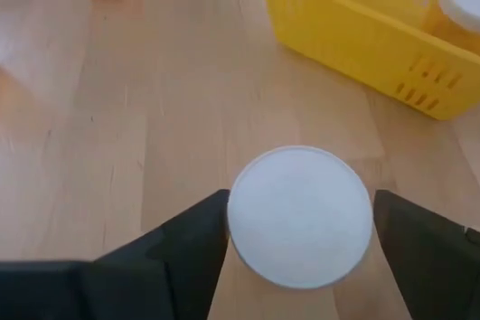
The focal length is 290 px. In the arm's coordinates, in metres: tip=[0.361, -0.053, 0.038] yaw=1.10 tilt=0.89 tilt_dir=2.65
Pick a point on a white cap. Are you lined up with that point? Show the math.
White cap: pixel (299, 212)
Where the gripper would land, going straight down: (301, 211)
Error right in the picture ≈ -0.003 m
Error up in the picture ≈ -0.009 m
Picture right, in the arm's axes = (cos(yaw), sin(yaw)) = (cos(1.10), sin(1.10)) = (0.454, 0.891)
Picture up, in the arm's axes = (-sin(yaw), cos(yaw)) = (-0.891, 0.454)
Move = error right · picture right + error up · picture up = -0.003 · (0.454, 0.891) + (-0.009) · (-0.891, 0.454) = (0.007, -0.007) m
Goal = tip + move = (0.361, -0.053) + (0.007, -0.007) = (0.368, -0.060) m
Length of the move = √(0.007² + (-0.007)²) = 0.010 m
Lined up (within 0.02 m)? 0.010 < 0.02, so yes
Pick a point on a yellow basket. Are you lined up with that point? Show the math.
Yellow basket: pixel (362, 35)
Where the gripper would land, going straight down: (301, 211)
Error right in the picture ≈ 0.038 m
Error up in the picture ≈ 0.098 m
Picture right, in the arm's axes = (cos(yaw), sin(yaw)) = (cos(1.10), sin(1.10)) = (0.454, 0.891)
Picture up, in the arm's axes = (-sin(yaw), cos(yaw)) = (-0.891, 0.454)
Move = error right · picture right + error up · picture up = 0.038 · (0.454, 0.891) + 0.098 · (-0.891, 0.454) = (-0.070, 0.078) m
Goal = tip + move = (0.361, -0.053) + (-0.070, 0.078) = (0.291, 0.025) m
Length of the move = √((-0.070)² + 0.078²) = 0.105 m
Lined up (within 0.02 m)? 0.105 ≥ 0.02, so no
